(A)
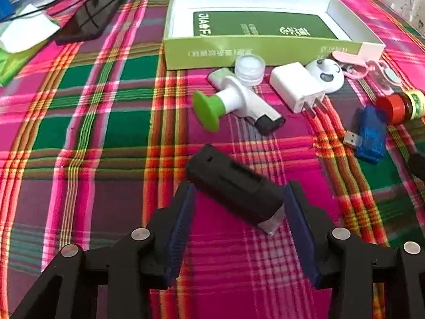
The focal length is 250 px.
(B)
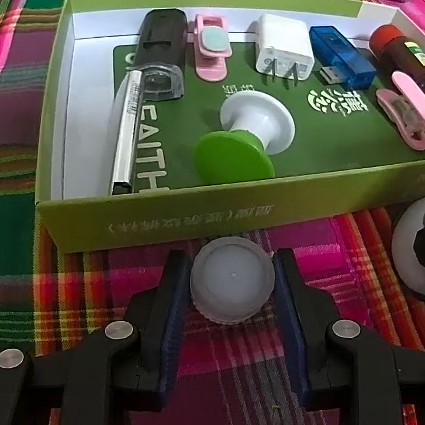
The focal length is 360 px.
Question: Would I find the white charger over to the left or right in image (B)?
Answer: right

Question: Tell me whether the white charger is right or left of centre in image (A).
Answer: right

